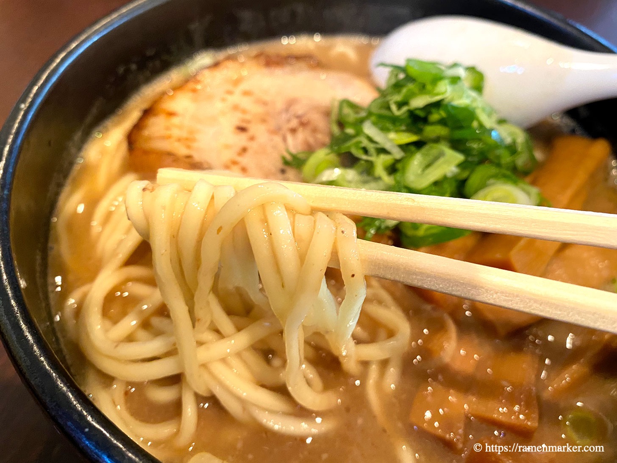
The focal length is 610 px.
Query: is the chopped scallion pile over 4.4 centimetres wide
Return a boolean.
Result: true
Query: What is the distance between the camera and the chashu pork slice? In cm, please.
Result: 20.2
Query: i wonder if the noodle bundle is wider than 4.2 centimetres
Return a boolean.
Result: true
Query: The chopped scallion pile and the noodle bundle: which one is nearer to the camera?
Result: noodle bundle
